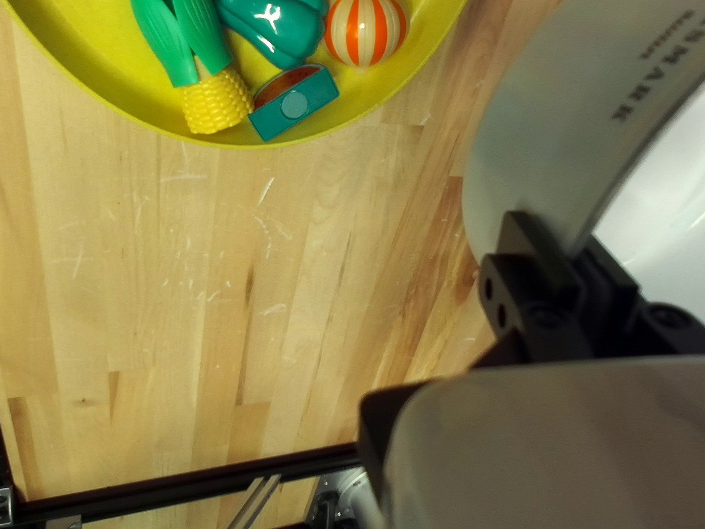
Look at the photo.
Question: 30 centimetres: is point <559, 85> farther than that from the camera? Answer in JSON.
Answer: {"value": false}

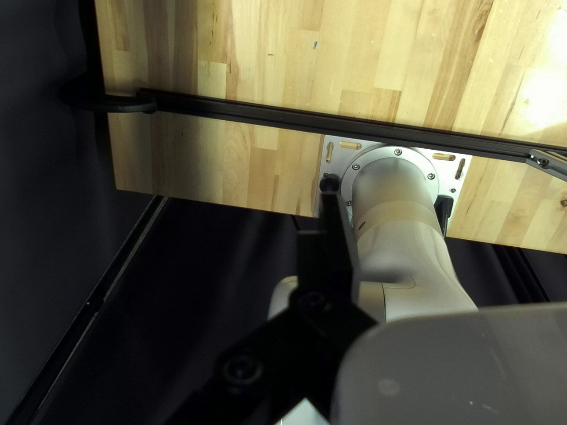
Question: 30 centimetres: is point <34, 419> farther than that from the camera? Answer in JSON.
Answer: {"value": true}

